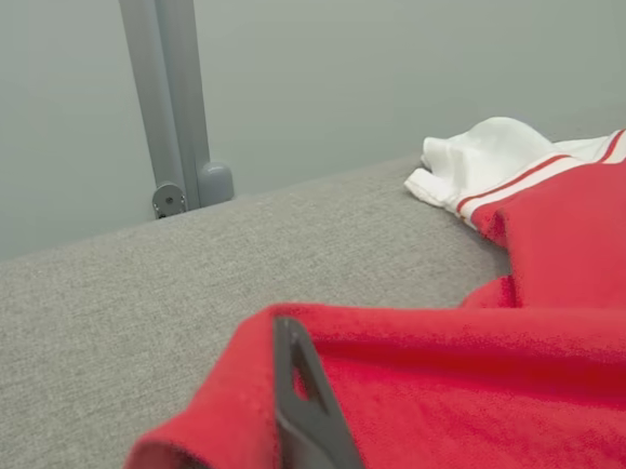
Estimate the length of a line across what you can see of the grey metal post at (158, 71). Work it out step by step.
Actual size ≈ 7.0 cm
Edges: (133, 76), (199, 64)
Size in pixels = √((199 − 133)² + (76 − 64)²) = 67 px
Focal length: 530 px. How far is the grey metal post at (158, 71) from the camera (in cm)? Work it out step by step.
Depth = focal length × actual size ÷ size in pixels = 530 × 7.0 ÷ 67 = 55.4 cm
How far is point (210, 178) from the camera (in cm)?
60.5
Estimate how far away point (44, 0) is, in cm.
44.1
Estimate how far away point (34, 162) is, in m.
0.507
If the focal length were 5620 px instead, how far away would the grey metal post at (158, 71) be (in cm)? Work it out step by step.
Depth = focal length × actual size ÷ size in pixels = 5620 × 7.0 ÷ 67 = 587.2 cm
